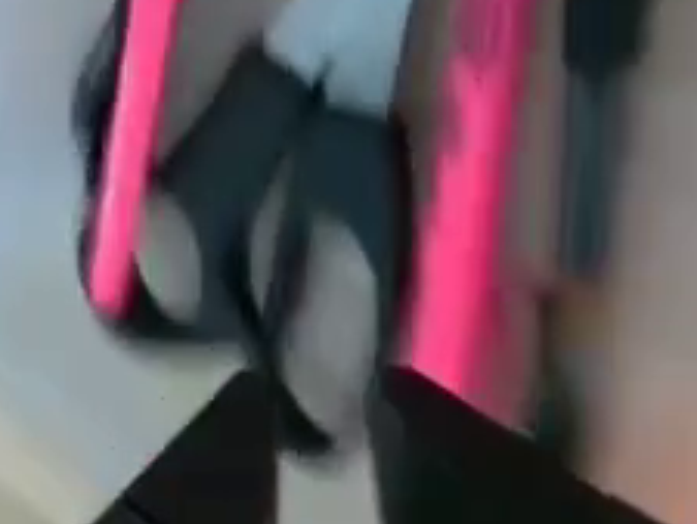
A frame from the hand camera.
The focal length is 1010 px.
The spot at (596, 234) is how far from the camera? 131 mm.
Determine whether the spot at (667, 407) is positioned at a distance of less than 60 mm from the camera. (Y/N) N.
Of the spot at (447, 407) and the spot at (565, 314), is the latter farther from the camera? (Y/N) Y.
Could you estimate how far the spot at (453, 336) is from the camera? 132 mm.
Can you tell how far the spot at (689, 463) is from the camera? 144 mm.
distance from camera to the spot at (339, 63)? 128 mm.
